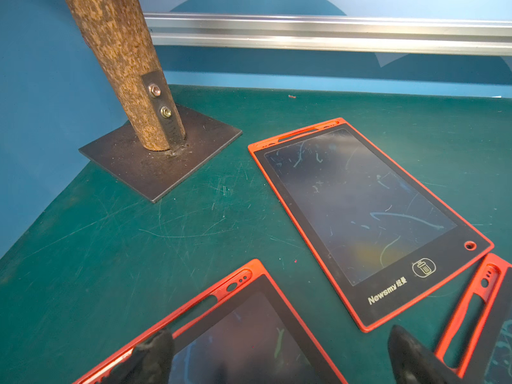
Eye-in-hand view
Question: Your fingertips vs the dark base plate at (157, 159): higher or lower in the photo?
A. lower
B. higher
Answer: A

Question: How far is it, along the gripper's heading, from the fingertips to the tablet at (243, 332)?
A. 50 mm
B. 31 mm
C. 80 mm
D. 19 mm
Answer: B

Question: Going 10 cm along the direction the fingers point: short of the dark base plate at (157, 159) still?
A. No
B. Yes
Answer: B

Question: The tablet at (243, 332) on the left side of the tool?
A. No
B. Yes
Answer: B

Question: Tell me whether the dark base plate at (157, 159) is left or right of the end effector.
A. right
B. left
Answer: B

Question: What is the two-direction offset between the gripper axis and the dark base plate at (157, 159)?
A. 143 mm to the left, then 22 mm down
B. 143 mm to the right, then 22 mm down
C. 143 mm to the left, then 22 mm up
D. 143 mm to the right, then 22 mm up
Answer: C

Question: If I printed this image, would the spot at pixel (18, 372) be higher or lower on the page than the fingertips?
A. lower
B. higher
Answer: A

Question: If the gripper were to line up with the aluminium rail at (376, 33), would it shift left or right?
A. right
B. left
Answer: A

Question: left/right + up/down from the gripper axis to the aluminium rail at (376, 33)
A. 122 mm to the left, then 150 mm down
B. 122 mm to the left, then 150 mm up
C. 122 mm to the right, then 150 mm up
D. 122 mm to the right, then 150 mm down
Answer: C

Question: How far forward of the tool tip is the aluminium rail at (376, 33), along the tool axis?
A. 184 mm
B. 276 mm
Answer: B

